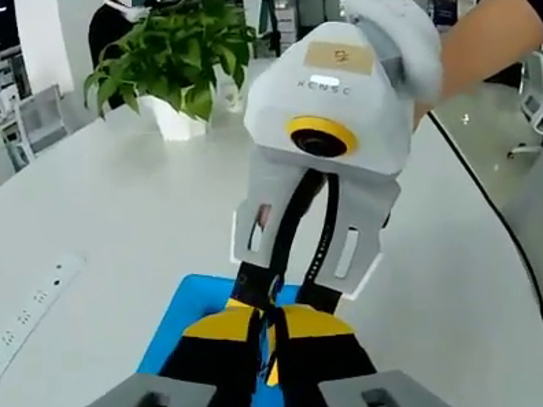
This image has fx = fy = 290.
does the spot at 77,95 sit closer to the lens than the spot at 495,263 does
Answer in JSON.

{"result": false}

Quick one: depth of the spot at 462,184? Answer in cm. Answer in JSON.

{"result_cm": 39.4}

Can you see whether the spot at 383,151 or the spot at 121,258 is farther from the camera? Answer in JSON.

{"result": "spot at 121,258"}

